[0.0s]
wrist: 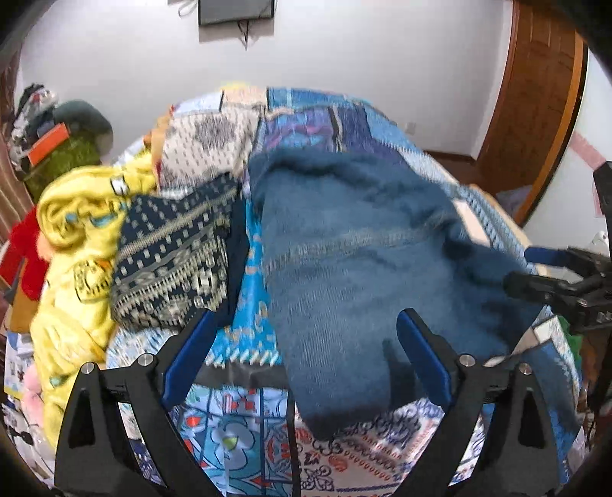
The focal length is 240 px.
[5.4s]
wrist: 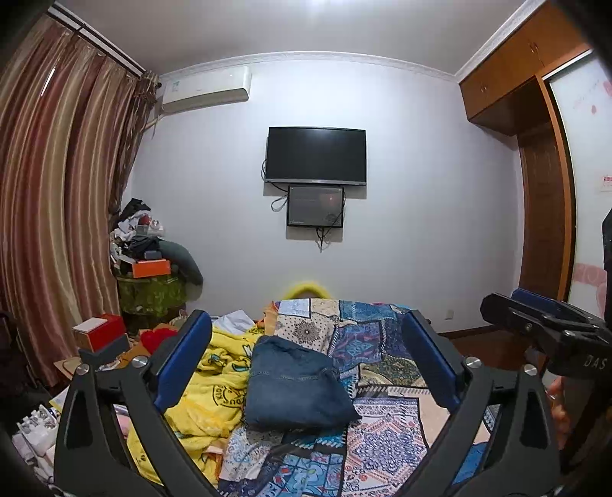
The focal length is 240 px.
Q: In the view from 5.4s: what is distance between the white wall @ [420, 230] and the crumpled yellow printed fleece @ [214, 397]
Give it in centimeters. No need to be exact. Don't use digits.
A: one hundred seventy-six centimetres
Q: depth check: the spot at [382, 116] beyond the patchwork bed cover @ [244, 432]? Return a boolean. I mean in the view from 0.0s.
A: true
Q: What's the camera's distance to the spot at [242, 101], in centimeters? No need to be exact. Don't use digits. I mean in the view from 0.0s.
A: fifty-five centimetres
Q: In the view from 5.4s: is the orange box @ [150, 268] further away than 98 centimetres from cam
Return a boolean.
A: true
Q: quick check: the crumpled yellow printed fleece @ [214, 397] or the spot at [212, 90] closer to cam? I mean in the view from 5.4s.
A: the crumpled yellow printed fleece @ [214, 397]
